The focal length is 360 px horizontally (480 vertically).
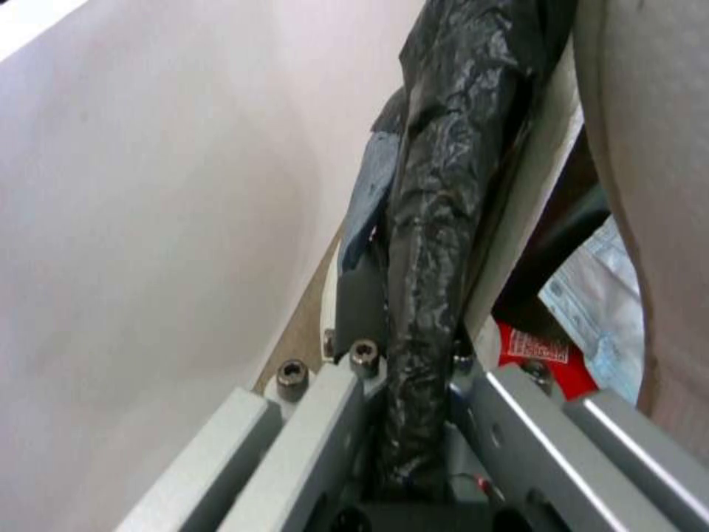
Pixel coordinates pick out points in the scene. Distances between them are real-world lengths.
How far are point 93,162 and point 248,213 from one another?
6.35 inches

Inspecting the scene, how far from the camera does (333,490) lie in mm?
79

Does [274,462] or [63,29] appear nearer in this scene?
[274,462]

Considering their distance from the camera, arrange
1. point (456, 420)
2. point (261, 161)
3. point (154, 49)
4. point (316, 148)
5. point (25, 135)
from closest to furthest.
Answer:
point (456, 420) → point (25, 135) → point (154, 49) → point (261, 161) → point (316, 148)

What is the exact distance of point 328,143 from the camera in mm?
466

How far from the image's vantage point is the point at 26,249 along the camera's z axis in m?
0.190

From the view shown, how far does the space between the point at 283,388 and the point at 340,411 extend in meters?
0.021

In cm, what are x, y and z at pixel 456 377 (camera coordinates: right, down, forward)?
(2.8, 2.3, 9.8)

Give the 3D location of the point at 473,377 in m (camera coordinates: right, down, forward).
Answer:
(0.032, 0.022, 0.097)

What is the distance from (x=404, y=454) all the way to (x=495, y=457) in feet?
0.071

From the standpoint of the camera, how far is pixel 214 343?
379 millimetres

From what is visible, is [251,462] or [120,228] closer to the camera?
[251,462]

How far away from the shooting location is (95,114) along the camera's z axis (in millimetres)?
186

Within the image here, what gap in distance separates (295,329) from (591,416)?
50.1cm

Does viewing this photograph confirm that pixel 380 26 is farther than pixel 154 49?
Yes

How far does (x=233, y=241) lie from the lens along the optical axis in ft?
1.122

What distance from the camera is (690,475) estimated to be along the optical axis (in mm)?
65

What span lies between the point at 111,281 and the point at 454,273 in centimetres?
24.0

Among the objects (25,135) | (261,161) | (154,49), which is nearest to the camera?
(25,135)

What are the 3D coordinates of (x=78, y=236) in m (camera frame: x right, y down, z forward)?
(-0.157, -0.013, 0.206)

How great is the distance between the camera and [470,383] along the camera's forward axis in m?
0.097

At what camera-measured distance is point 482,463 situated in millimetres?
92

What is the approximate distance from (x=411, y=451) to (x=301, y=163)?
1.180 feet
